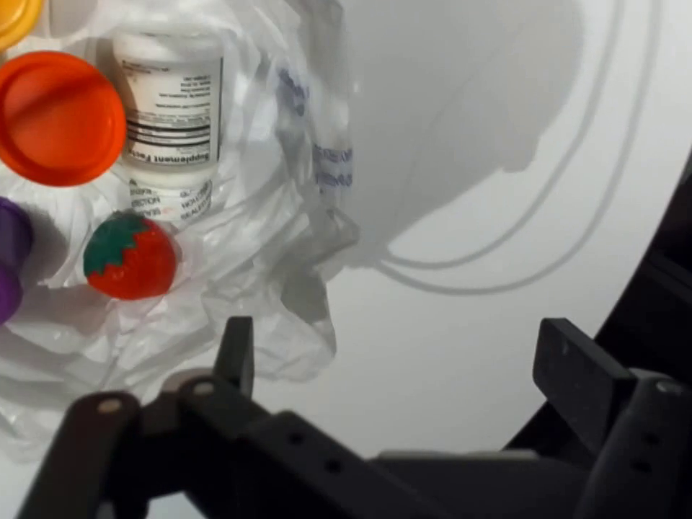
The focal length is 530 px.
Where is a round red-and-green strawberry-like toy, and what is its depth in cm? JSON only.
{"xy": [130, 254], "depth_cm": 27.6}
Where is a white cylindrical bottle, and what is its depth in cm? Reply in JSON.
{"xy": [168, 56], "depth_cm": 22.2}
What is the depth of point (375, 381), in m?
0.46
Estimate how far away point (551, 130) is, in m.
0.36
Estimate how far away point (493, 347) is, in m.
0.48
